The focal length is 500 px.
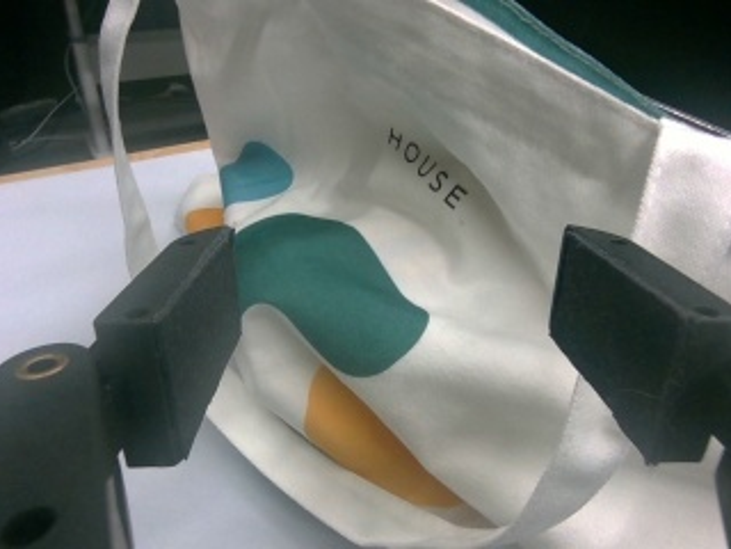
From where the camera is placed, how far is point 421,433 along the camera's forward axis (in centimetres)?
17.5

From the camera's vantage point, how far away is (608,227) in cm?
15.2

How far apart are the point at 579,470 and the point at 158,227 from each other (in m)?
0.352

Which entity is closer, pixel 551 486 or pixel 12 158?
pixel 551 486

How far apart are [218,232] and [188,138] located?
6.167 ft

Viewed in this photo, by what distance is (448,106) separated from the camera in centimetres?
17.1

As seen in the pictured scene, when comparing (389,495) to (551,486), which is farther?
(389,495)

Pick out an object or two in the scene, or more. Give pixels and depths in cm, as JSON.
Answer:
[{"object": "bag", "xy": [396, 300], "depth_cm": 18.7}]

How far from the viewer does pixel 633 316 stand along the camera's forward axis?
0.083 metres

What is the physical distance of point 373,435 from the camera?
20.0cm

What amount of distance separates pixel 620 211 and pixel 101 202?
1.258 ft

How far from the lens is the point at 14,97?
1.718 meters

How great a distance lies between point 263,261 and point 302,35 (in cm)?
10.6

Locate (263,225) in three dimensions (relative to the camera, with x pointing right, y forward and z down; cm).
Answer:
(-4.8, 23.2, -2.3)

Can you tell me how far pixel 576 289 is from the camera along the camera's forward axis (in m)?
0.098

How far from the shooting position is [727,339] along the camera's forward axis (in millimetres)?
71

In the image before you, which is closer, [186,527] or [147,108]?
[186,527]

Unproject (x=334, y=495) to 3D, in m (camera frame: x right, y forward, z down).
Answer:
(-0.013, 0.204, 0.091)
